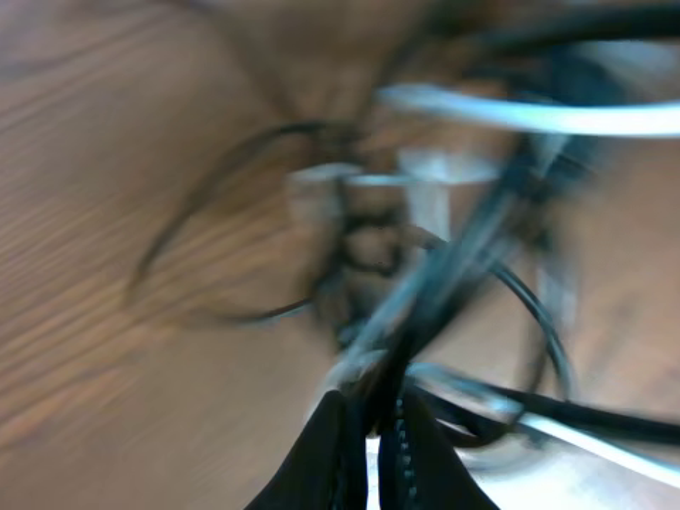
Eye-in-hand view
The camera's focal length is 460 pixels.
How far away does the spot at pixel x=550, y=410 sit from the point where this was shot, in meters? Approximately 0.309m
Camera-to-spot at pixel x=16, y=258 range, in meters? Approximately 0.341m
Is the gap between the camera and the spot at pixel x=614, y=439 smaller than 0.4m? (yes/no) Yes
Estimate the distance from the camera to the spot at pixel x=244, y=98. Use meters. Approximately 0.354m
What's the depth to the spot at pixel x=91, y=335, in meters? Approximately 0.330m
